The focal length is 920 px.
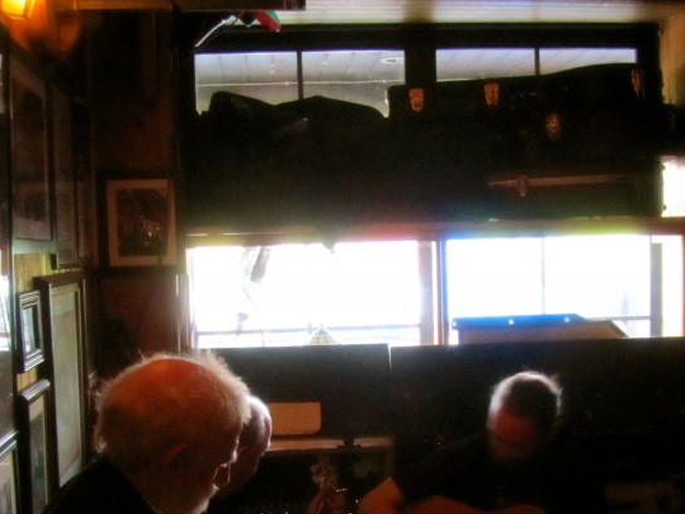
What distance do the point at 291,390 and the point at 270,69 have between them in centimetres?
134

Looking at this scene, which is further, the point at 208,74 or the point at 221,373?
the point at 208,74

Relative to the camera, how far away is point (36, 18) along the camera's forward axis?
2225 millimetres

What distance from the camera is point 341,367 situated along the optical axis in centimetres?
320

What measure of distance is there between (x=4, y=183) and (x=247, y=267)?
1.57 metres

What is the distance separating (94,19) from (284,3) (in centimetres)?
75

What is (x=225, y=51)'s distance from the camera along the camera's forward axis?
12.2 ft

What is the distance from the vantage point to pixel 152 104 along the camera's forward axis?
3.34 meters

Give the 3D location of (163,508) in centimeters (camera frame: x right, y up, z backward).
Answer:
(-35, -50, -182)

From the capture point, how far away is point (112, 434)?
1772 mm

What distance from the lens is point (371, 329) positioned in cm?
351

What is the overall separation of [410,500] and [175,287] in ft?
3.70

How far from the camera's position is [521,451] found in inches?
119

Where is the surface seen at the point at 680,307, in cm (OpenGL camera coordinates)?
(133, -20, -351)

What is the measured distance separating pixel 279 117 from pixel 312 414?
1097 mm

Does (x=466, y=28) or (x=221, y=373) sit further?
(x=466, y=28)

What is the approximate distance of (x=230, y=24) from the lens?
11.1 feet

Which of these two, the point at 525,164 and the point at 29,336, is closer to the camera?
the point at 29,336

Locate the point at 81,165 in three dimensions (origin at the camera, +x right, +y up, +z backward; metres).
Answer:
(-0.83, 0.29, -3.05)

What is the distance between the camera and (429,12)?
3520 millimetres

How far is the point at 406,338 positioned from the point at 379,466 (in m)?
0.53
